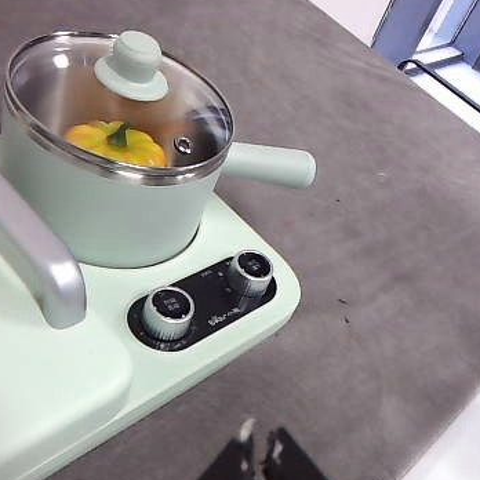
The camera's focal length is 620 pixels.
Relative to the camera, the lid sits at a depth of 43.7 cm.
